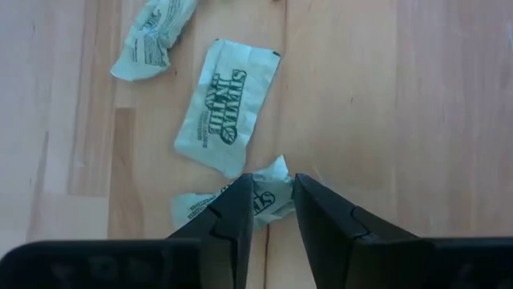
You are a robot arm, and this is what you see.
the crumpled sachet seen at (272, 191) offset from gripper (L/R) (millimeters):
left: 4
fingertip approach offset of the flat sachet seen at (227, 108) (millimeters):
19
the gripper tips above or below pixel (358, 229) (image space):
above
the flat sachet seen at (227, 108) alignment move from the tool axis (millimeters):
left: 23 and up: 29
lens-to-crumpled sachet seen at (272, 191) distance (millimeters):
108
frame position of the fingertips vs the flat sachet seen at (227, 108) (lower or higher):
lower
